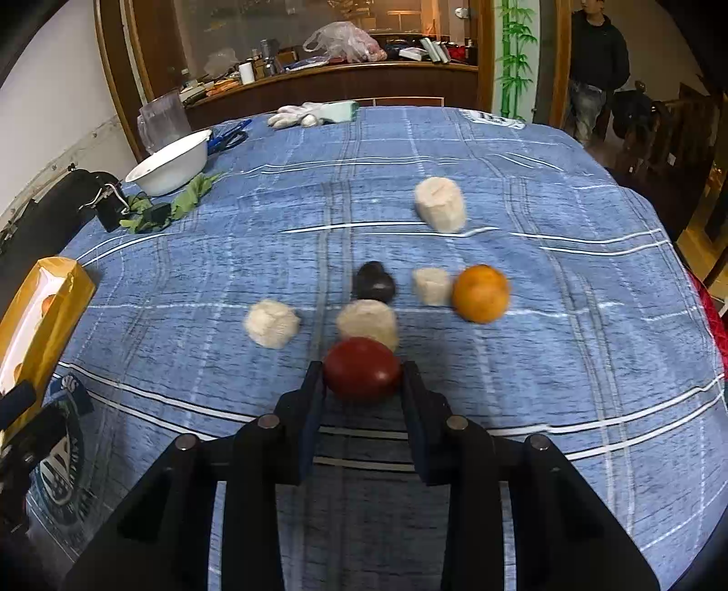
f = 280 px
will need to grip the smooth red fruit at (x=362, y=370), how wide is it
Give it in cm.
About 3.0 cm.
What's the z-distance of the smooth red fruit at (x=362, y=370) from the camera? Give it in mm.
About 102 mm.
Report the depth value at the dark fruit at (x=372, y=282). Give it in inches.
About 5.9 in.
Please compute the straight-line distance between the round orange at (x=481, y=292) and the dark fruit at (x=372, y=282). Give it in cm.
About 5.7 cm.
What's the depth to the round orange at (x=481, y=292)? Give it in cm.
About 12.9 cm.
